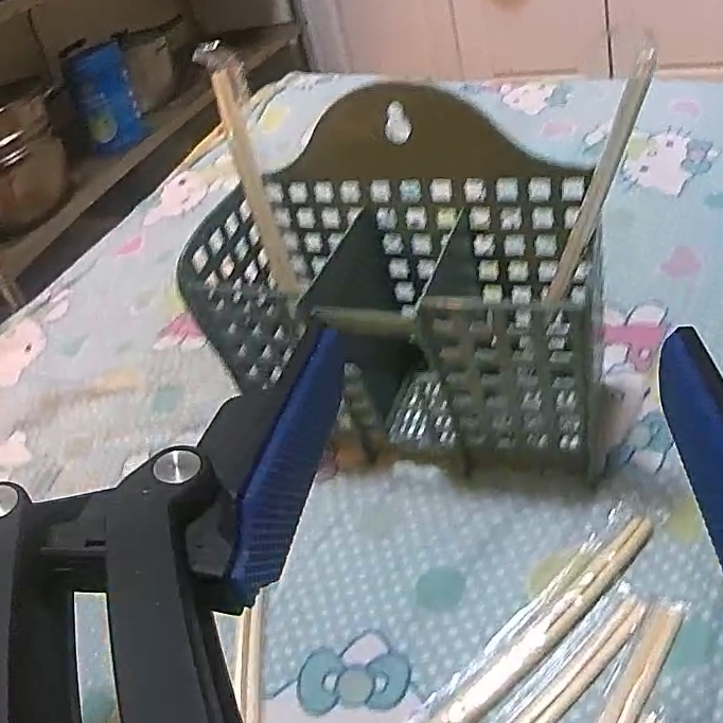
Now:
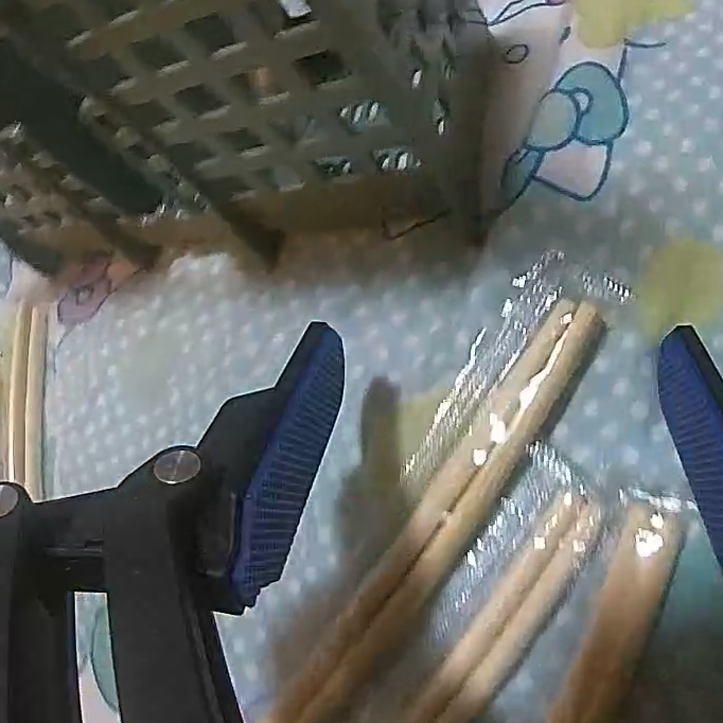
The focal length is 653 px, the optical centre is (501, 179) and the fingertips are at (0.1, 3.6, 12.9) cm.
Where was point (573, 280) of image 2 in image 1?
[642, 509]
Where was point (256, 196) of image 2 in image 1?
[480, 442]
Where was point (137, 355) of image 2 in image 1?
[369, 511]
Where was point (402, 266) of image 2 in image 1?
[552, 491]
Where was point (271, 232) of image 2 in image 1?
[473, 460]
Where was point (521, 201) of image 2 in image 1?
[621, 472]
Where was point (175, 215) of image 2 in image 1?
[418, 439]
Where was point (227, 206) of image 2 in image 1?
[463, 445]
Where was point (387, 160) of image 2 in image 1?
[565, 439]
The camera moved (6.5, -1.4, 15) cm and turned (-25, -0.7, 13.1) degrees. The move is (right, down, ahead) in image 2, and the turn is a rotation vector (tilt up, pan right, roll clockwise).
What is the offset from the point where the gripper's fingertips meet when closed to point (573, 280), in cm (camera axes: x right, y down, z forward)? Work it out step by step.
In image 1: (642, 509)
Lens distortion: too large to triangulate
Depth by eye ≈ 13.0 cm
Right of the camera = (x - centre x) * depth / focal length = (573 - 501) * 13.0 / 653 = 1.4 cm
Down from the camera = (y - centre y) * depth / focal length = (280 - 179) * 13.0 / 653 = 2.0 cm
From the fingertips = (right, down, depth) - fingertips = (1.4, 2.0, 13.0) - (0.1, 3.6, 12.9) = (1.3, -1.6, 0.1) cm
Between the fingers? maybe
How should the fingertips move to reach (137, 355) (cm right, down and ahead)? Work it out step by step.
In image 1: (369, 511)
Lens distortion: too large to triangulate
Depth by eye ≈ 15.6 cm
Right of the camera ≈ -10.1 cm
Down from the camera ≈ 4.9 cm
From the fingertips = (right, down, depth) - fingertips = (-10.1, 4.9, 15.6) - (0.1, 3.6, 12.9) = (-10.2, 1.3, 2.7) cm
Between the fingers? no
